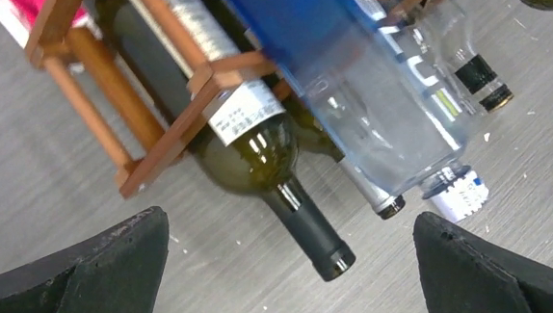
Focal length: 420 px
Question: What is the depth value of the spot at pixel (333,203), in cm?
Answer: Close to 45.5 centimetres.

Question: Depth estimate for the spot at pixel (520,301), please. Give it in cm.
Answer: The depth is 7.4 centimetres.

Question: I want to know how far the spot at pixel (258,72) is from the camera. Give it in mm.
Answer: The spot at pixel (258,72) sits about 264 millimetres away.

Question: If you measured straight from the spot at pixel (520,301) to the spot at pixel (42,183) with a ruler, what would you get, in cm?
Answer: That's roughly 47.0 centimetres.

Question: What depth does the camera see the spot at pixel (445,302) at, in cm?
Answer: Depth: 11.4 centimetres.

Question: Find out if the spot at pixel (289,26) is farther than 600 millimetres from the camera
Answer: No.

